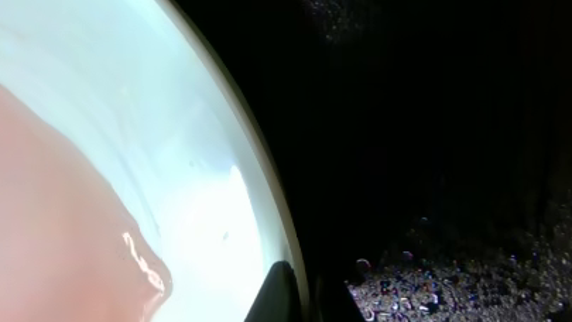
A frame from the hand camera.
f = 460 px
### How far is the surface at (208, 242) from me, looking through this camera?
~10.3 cm

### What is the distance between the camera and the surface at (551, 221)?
~8.6 cm

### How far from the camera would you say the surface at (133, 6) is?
~8.9 cm

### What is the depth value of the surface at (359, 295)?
~10.3 cm

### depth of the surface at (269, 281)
~8.4 cm

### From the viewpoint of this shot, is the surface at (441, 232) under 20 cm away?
yes

